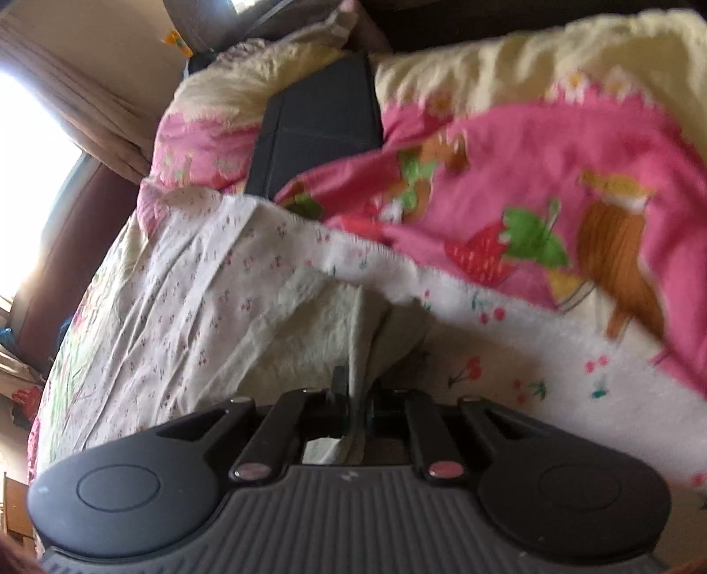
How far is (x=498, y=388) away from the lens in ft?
0.36

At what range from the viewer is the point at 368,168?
0.736 feet

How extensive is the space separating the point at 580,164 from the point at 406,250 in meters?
0.10

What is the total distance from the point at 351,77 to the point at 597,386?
1.229ft

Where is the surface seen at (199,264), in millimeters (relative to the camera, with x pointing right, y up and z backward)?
(-177, 37, -362)

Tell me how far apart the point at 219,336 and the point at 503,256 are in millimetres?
212

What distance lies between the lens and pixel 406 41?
363 mm

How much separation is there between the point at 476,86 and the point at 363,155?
0.353 ft

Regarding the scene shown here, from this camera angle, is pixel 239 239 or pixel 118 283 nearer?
pixel 239 239

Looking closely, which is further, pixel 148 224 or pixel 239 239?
pixel 148 224

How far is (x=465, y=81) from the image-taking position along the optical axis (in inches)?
7.77

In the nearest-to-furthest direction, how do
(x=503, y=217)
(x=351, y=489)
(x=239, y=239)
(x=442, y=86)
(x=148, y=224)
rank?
(x=351, y=489)
(x=503, y=217)
(x=442, y=86)
(x=239, y=239)
(x=148, y=224)

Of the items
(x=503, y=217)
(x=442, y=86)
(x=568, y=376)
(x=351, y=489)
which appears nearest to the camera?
(x=351, y=489)

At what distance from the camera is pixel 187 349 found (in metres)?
0.27

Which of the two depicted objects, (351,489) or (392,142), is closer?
(351,489)

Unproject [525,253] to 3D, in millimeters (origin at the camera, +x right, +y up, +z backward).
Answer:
(75, 18, -125)

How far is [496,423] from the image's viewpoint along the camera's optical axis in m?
0.07

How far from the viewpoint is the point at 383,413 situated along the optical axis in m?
0.09

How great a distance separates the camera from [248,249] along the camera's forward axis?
0.881ft

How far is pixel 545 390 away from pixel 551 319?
25 mm

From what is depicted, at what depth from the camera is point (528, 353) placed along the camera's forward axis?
10.4 cm

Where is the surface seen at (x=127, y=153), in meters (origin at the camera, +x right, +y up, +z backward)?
(-1.334, 0.859, -1.513)

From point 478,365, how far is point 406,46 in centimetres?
46.7
